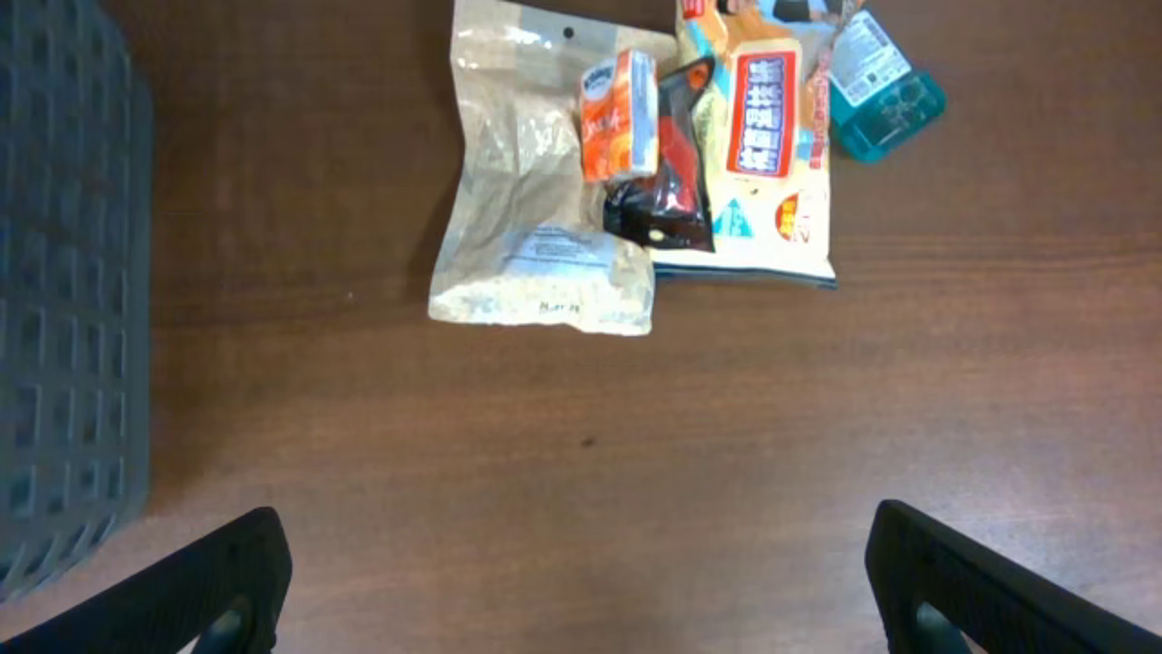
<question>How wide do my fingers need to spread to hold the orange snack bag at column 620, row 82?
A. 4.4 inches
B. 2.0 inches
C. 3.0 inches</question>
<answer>B. 2.0 inches</answer>
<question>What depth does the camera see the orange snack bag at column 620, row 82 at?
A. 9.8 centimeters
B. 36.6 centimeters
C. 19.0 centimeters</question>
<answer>B. 36.6 centimeters</answer>
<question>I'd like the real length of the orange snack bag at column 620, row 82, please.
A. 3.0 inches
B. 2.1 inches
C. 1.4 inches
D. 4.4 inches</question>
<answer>A. 3.0 inches</answer>
